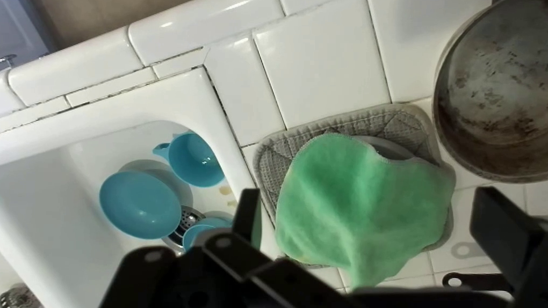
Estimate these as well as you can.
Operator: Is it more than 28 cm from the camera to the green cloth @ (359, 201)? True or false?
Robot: true
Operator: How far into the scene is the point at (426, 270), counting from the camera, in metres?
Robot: Close to 0.467 m.
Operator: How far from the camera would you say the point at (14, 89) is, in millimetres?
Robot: Approximately 445 mm.
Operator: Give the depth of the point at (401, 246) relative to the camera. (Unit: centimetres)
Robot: 40.5 cm or so.
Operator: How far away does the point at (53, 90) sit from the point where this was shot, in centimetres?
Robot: The depth is 43.7 cm.
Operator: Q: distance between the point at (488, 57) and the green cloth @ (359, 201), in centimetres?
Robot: ~17.5 cm
